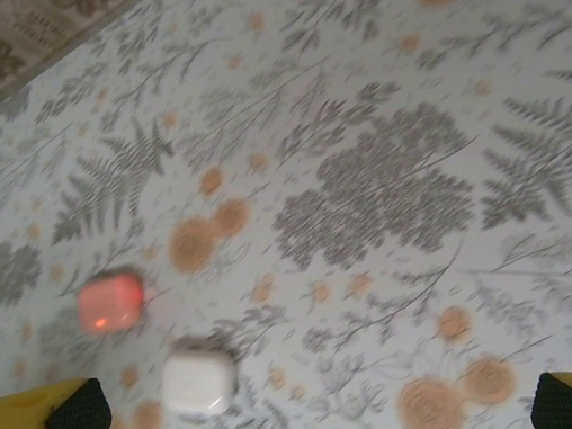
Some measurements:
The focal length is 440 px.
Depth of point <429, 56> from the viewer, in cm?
It's 31.8 cm away.

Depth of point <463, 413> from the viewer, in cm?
It's 25.7 cm away.

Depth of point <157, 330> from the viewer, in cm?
It's 36.6 cm away.

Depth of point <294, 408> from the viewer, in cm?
It's 30.2 cm away.

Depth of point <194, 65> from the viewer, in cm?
It's 41.4 cm away.

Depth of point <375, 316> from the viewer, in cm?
It's 29.3 cm away.

